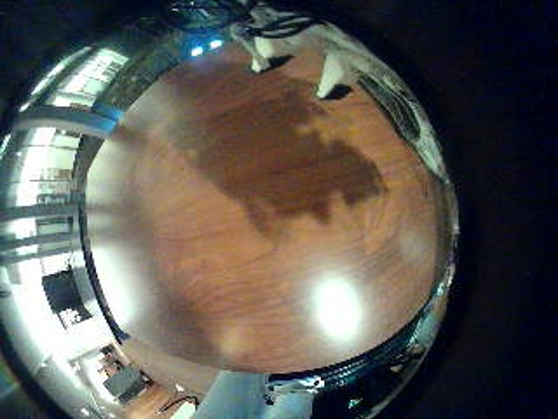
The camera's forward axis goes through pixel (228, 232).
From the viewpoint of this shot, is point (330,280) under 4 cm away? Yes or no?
No
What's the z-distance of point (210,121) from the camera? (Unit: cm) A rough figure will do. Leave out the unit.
12
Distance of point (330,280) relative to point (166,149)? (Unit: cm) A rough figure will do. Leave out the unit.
24
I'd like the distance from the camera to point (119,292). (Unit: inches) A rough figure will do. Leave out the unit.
10
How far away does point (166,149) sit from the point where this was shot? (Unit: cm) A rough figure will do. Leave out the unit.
15
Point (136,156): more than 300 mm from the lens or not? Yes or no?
No
